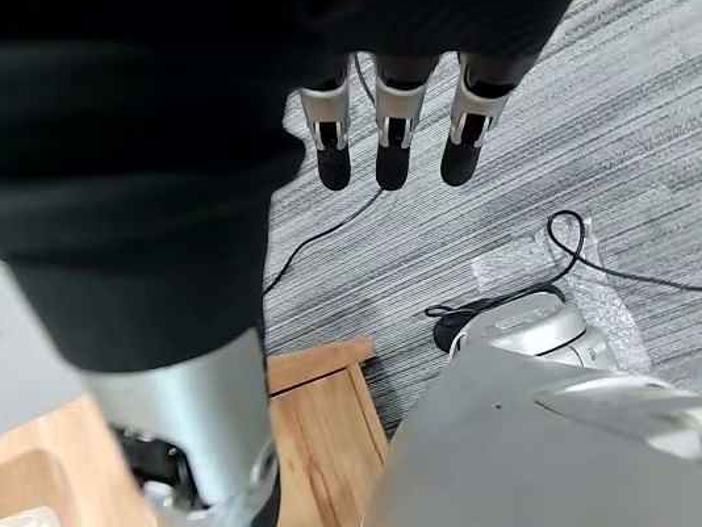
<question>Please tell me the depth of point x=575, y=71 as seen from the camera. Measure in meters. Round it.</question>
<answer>0.62m.</answer>
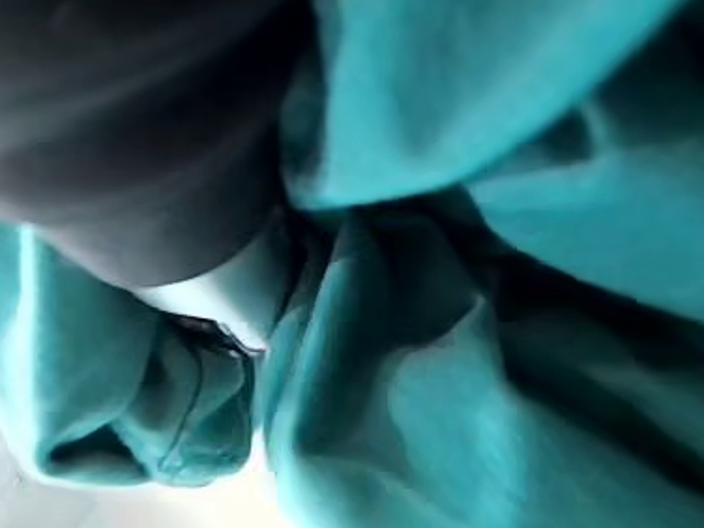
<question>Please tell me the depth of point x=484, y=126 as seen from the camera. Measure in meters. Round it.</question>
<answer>0.06m.</answer>
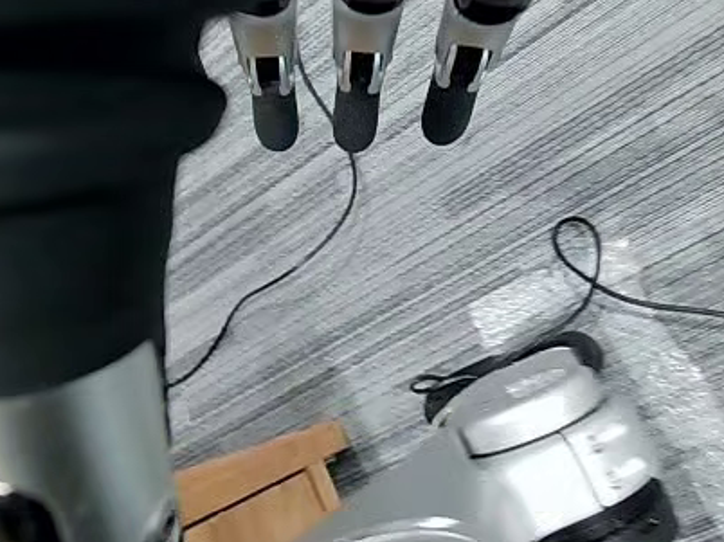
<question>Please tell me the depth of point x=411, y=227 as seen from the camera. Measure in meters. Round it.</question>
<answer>0.71m.</answer>
